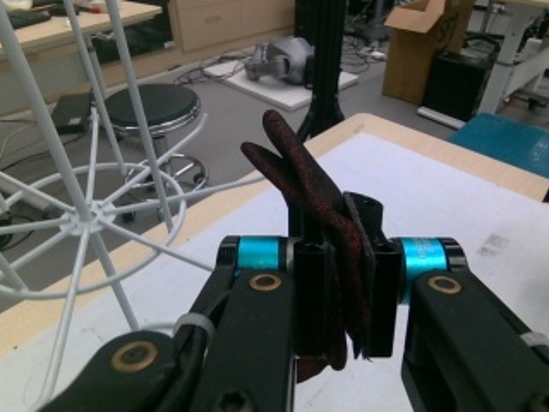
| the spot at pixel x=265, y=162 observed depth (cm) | 9.9 |
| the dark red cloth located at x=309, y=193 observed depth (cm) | 9.2 |
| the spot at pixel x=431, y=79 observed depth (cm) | 209.4 |
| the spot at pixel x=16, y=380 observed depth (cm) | 33.9 |
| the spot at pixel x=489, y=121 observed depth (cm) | 165.3 |
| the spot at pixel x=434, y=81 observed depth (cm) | 208.5 |
